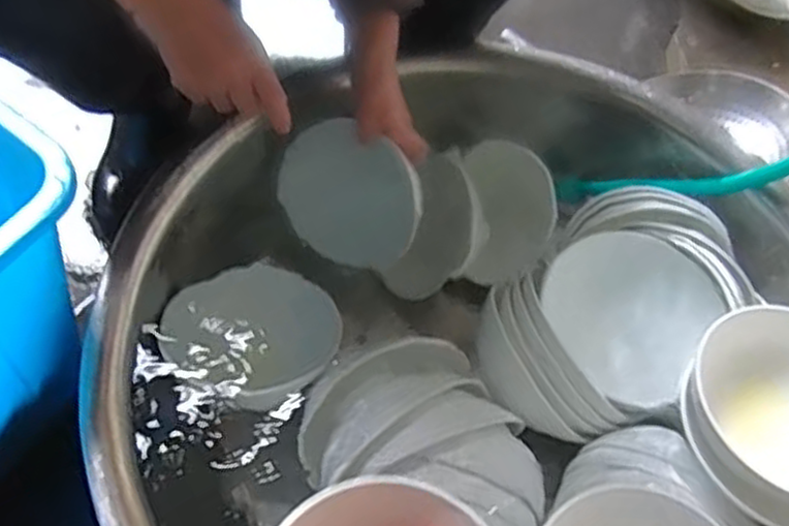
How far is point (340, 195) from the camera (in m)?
0.80
